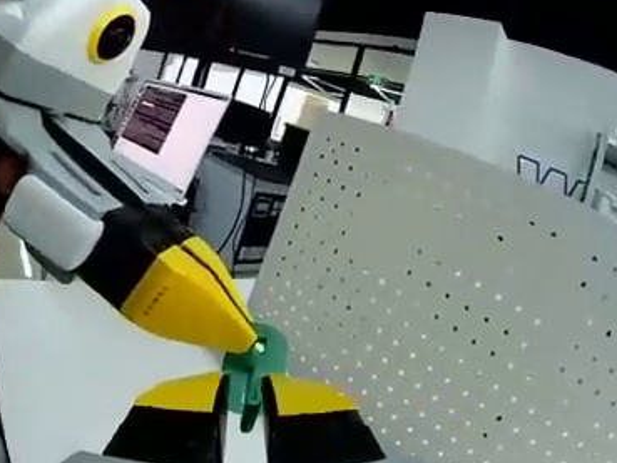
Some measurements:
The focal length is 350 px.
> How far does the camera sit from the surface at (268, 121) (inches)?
About 118.2 inches
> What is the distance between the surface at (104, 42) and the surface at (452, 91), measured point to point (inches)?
About 113.4 inches
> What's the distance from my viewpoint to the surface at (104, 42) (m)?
About 0.108 meters
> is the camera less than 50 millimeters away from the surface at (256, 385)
No
